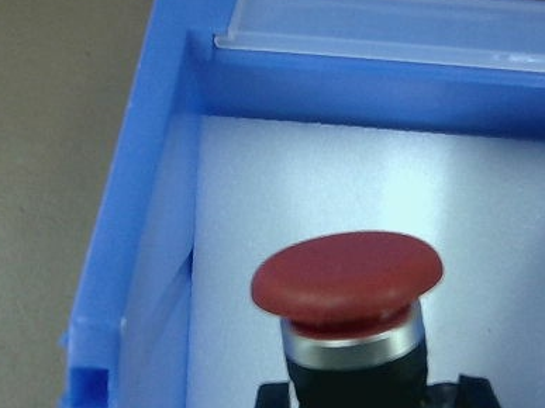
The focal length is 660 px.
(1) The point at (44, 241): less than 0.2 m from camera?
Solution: no
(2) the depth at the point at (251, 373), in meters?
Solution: 0.27 m
